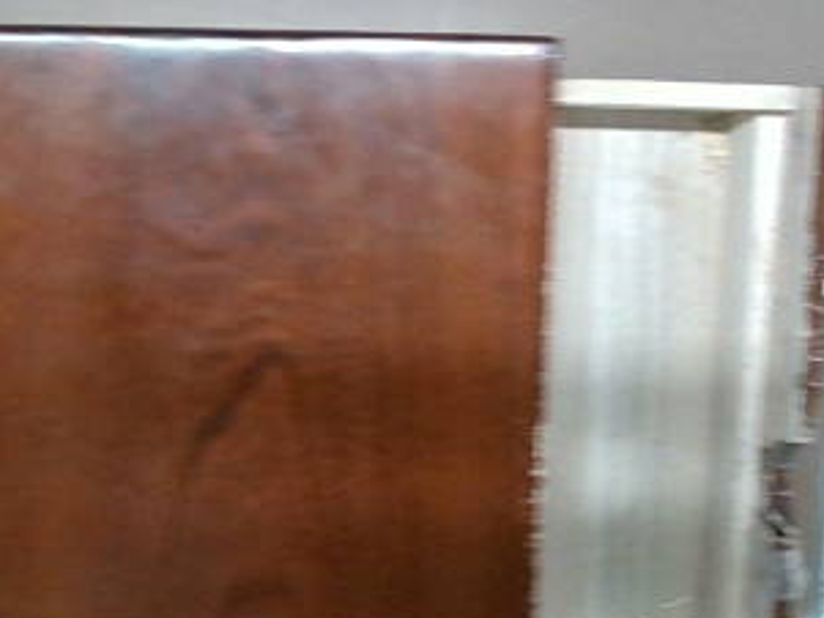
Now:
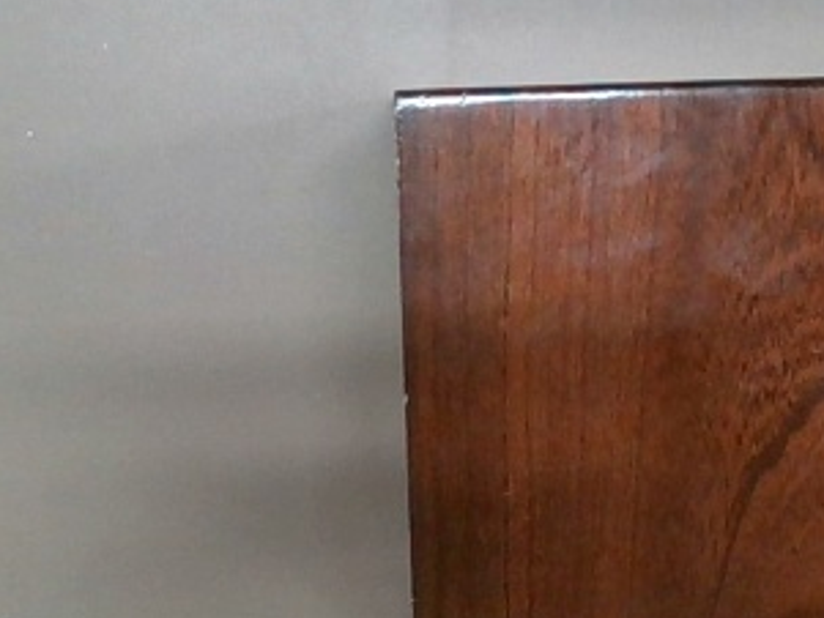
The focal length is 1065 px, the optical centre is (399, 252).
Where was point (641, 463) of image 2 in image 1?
[85, 418]
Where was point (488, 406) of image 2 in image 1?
out of view
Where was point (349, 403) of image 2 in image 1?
out of view
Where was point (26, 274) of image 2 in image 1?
out of view
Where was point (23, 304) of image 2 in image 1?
out of view
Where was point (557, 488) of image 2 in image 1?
out of view
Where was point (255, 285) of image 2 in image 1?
out of view
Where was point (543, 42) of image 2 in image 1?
[182, 9]
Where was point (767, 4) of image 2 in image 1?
out of view
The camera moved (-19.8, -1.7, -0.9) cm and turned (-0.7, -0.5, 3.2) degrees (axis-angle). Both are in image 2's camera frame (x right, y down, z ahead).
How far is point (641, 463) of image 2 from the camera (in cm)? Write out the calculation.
Match in image 1: (85, 418)
Lens distortion: small
Corrected for the turn = (85, 418) rotated by (0.7, 0.5, -3.2) degrees = (105, 421)
Disparity in x = 105 − 641 = -536 px
Pixels from centre = 105 − 399 = -294 px
Depth = (focal length × move right − pixels from centre × move ahead) ÷ disparity = (1065 × (-19.8) − (-294) × (-0.9)) ÷ (-536) = (-21087 − 264.6) ÷ (-536) = -21351.6 ÷ (-536) = 39.8 cm
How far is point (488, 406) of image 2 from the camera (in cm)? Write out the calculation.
Match in image 1: out of view, so can't triangulate
Depth by eye ≈ 39.2 cm
